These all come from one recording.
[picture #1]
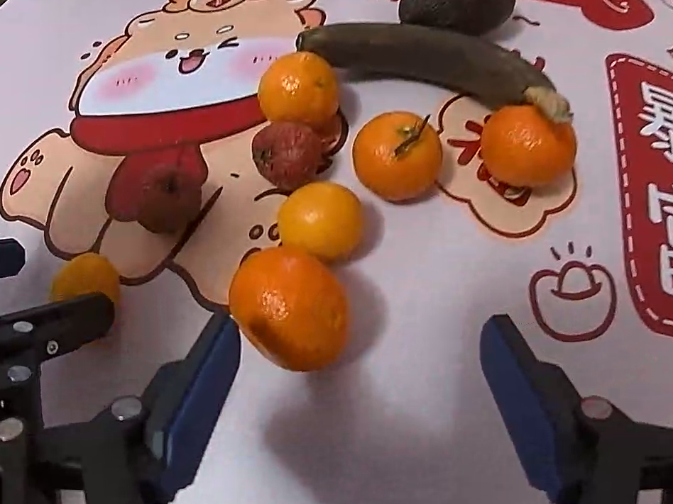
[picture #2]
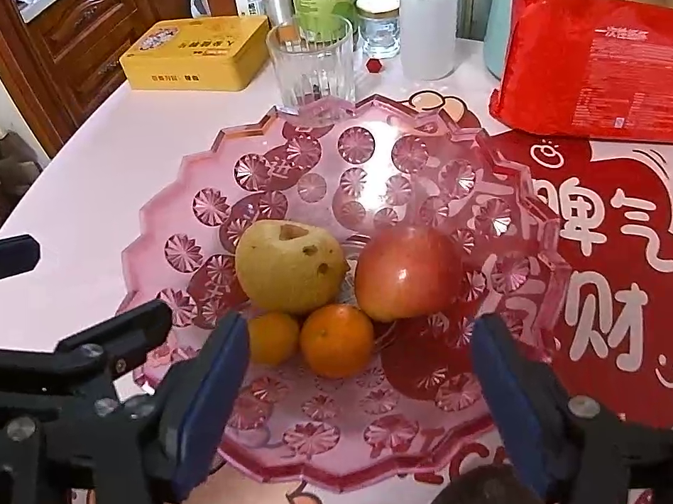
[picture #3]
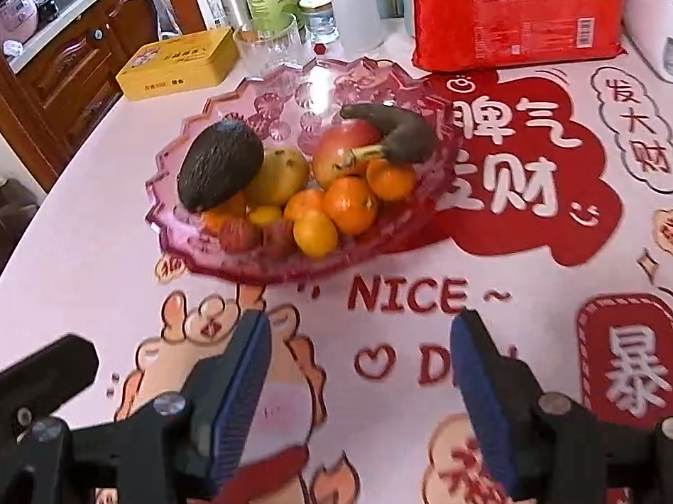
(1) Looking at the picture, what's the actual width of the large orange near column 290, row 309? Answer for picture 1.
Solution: Best guess: 0.046 m.
